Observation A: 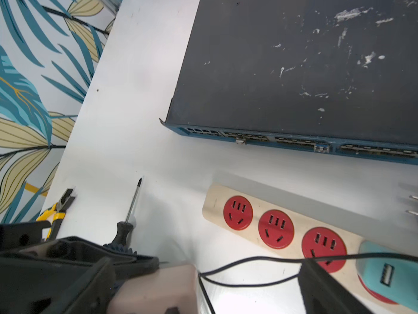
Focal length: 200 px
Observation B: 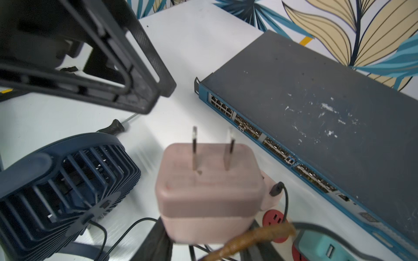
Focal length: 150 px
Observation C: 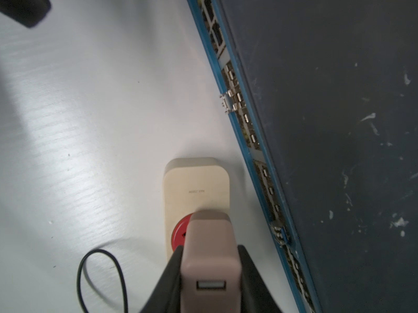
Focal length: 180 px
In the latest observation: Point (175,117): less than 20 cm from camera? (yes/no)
Yes.
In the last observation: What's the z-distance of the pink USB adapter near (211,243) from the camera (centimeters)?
About 8.1 cm.
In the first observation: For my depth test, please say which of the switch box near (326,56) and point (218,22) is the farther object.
Point (218,22), by depth.
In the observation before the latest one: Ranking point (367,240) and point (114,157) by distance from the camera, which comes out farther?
Point (367,240) is further away.
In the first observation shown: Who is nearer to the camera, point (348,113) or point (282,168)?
I'd say point (348,113).
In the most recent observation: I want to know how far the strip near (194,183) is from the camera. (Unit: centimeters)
Estimated at 11.5 cm.
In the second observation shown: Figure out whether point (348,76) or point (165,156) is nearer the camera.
That's point (165,156).
